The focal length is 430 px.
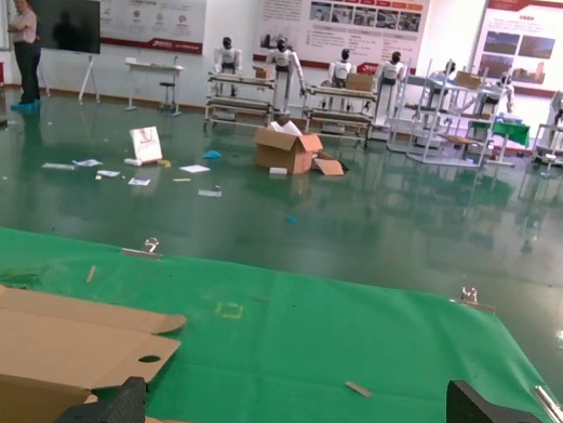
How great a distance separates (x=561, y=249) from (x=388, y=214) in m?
1.236

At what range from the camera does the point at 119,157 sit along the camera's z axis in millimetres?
3839

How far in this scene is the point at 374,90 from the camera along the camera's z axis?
502.6 centimetres

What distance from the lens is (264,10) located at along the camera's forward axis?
4847mm

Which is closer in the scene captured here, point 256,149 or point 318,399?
point 318,399

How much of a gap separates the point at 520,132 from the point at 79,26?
5185 millimetres

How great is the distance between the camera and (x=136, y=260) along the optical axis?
2.448 feet

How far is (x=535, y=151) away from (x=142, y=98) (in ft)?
15.442

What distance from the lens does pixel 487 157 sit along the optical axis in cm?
525.1

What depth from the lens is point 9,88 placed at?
532.6 cm

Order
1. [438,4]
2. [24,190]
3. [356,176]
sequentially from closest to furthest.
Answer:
[24,190]
[356,176]
[438,4]

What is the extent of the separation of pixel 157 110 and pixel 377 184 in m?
3.137

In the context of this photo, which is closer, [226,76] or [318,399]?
[318,399]

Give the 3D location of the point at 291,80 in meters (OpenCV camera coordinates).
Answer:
(0.115, -1.557, 5.029)

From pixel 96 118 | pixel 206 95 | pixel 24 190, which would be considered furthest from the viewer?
pixel 206 95

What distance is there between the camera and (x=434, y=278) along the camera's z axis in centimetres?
250.1

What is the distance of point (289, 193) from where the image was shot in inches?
144.54

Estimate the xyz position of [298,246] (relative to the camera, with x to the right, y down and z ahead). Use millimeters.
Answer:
(110, 221, 2731)

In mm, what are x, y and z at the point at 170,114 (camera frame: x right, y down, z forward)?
(-1473, -1290, 5559)

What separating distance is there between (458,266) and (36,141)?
3.799 m

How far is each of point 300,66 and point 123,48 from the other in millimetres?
2184

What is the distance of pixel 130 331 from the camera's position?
546 millimetres

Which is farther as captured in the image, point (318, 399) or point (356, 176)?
point (356, 176)
